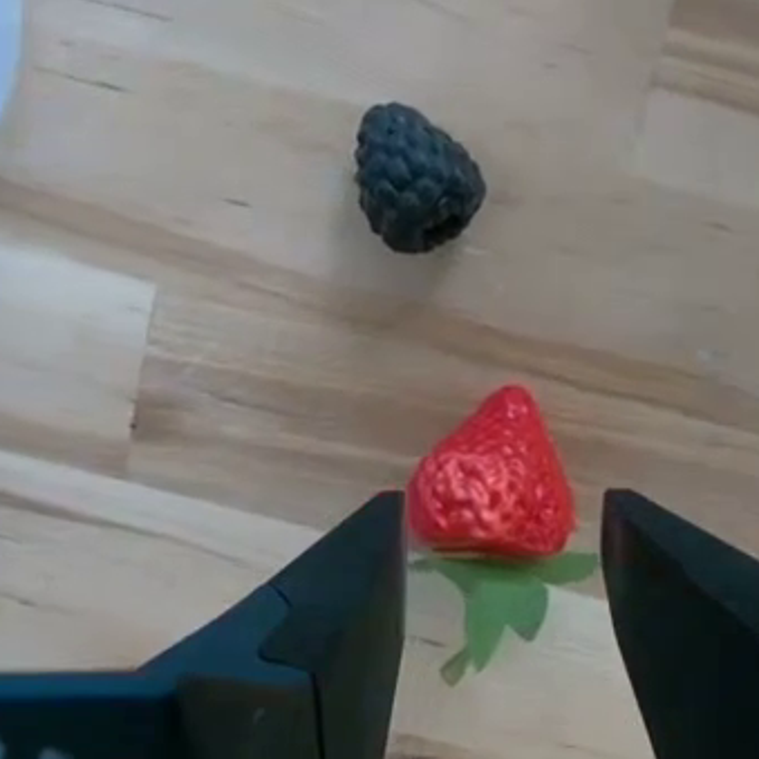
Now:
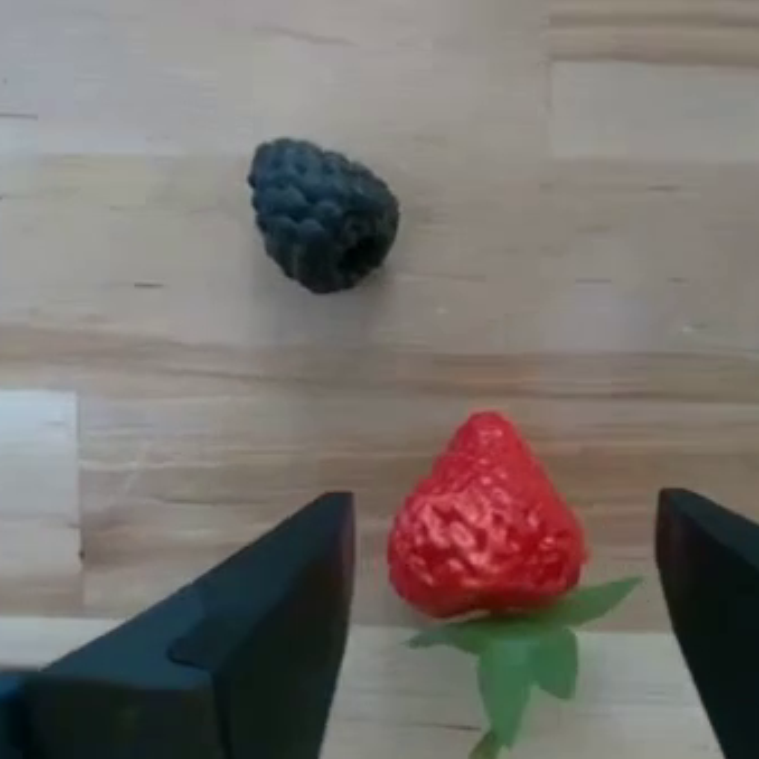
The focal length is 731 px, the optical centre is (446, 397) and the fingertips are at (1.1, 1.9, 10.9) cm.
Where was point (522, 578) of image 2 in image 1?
[520, 537]
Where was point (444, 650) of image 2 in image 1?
[439, 578]
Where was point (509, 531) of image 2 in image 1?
[518, 497]
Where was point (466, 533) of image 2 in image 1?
[483, 492]
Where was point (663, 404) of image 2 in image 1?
[665, 413]
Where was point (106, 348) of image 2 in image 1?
[191, 251]
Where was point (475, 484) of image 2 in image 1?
[498, 451]
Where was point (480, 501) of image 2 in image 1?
[499, 466]
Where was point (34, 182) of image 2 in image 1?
[158, 82]
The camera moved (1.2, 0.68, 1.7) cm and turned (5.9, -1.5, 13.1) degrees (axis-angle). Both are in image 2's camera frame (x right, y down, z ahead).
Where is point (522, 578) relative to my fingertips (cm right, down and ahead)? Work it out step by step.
In image 1: (520, 537)
Lens distortion: small
Without the rotation = (520, 537) rotated by (-5.9, 1.5, -13.1) degrees = (581, 593)
Parallax in x = 581 − 522 = 59 px
Pixels from centre = 581 − 446 = 135 px
Depth = (focal length × move right − pixels from centre × move ahead) ÷ parallax = (731 × 1.2 − 135 × 1.7) ÷ 59 = (877.2 − 229.5) ÷ 59 = 647.7 ÷ 59 = 11.0 cm
Right of the camera = (x − centre x) × depth ÷ focal length = (522 − 446) × 11.0 ÷ 731 = 1.1 cm
Down from the camera = (y − centre y) × depth ÷ focal length = (578 − 397) × 11.0 ÷ 731 = 2.7 cm
From the fingertips = (right, down, depth) − fingertips = (1.1, 2.7, 11.0) − (1.1, 1.9, 10.9) = (0.0, 0.8, 0.1) cm
Between the fingers? yes
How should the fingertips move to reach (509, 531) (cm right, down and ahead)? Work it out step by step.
In image 1: (518, 497)
Lens distortion: small
Without the rotation = (518, 497) rotated by (-5.9, 1.5, -13.1) degrees = (569, 553)
Parallax in x = 569 − 509 = 60 px
Pixels from centre = 569 − 446 = 123 px
Depth = (focal length × move right − pixels from centre × move ahead) ÷ parallax = (731 × 1.2 − 123 × 1.7) ÷ 60 = (877.2 − 209.1) ÷ 60 = 668.1 ÷ 60 = 11.1 cm
Right of the camera = (x − centre x) × depth ÷ focal length = (509 − 446) × 11.1 ÷ 731 = 1.0 cm
Down from the camera = (y − centre y) × depth ÷ focal length = (531 − 397) × 11.1 ÷ 731 = 2.0 cm
From the fingertips = (right, down, depth) − fingertips = (1.0, 2.0, 11.1) − (1.1, 1.9, 10.9) = (-0.1, 0.1, 0.2) cm
Between the fingers? yes
